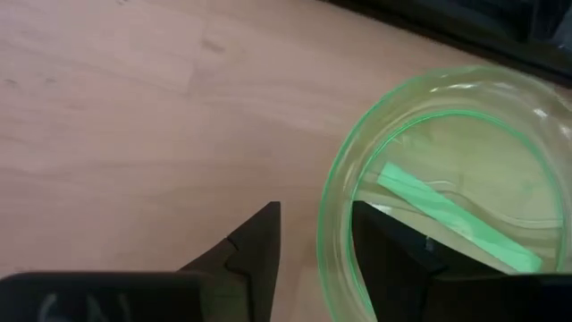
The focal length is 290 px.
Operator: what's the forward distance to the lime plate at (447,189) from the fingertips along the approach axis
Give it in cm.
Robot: 2.5 cm
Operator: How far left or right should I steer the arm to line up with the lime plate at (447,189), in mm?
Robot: right 63 mm
